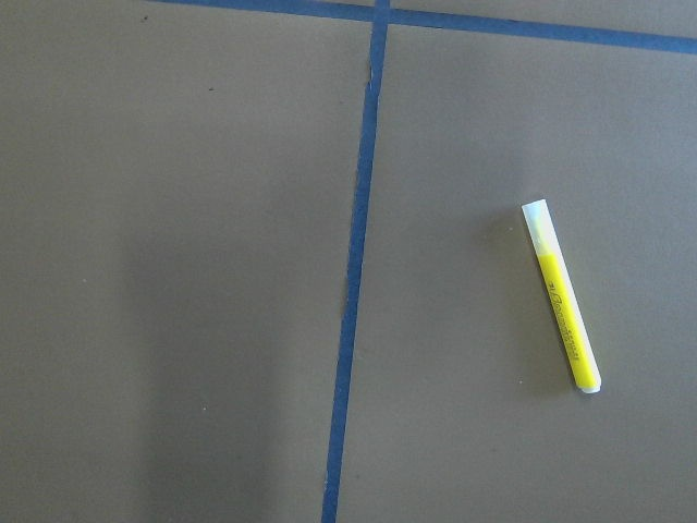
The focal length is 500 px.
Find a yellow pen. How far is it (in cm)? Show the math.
Pixel: (558, 282)
Endpoints: (533, 203), (592, 392)
Size in pixels = sqrt((592 - 533)^2 + (392 - 203)^2) = 198 px
Actual size: about 13.0 cm
Distance from the camera = focal length * actual size / size in pixels = 500 * 13.0 / 198 = 32.8 cm
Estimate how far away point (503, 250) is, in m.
0.339
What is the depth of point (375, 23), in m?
0.337
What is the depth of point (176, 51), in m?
0.340
